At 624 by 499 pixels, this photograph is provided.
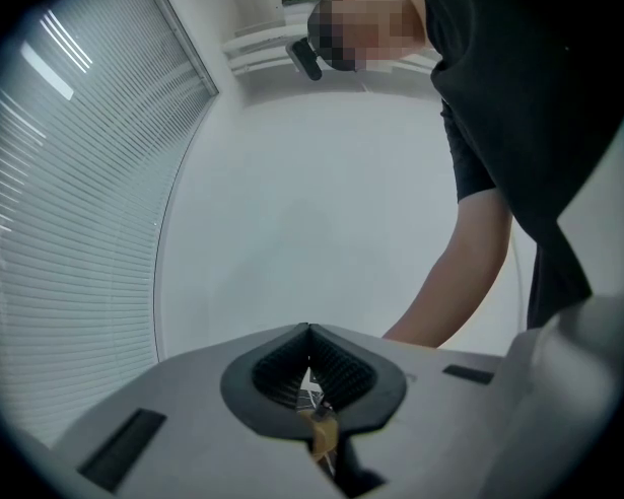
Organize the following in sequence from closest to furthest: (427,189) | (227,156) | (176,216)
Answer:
(176,216)
(427,189)
(227,156)

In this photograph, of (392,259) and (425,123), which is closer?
(392,259)

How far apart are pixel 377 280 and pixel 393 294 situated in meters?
0.089

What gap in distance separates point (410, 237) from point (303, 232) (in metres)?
0.475

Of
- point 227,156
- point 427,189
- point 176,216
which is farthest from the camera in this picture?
point 227,156

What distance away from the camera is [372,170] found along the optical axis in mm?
688

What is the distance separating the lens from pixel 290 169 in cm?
72.2

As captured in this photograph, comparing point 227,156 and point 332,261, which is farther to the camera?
point 227,156

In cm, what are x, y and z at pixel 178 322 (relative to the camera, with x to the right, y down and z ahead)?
(-54.5, 29.9, 47.0)

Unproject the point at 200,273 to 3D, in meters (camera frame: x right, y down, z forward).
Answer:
(-0.530, 0.115, 0.628)

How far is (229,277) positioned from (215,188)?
1.648 ft

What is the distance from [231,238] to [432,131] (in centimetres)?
142.6

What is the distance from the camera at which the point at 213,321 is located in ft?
2.087

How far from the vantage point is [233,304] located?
0.636 meters

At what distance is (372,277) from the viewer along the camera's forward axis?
1.968 feet

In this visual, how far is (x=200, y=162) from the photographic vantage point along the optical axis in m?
0.606

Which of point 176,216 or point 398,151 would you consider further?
point 398,151

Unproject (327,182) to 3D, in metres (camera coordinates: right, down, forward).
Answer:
(0.073, -0.322, 0.692)

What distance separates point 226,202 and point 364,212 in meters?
0.690

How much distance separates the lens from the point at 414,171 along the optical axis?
0.673m

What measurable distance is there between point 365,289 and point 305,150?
2.480 feet

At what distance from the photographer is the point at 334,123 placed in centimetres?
77.6

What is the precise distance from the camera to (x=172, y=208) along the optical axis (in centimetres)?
48.3
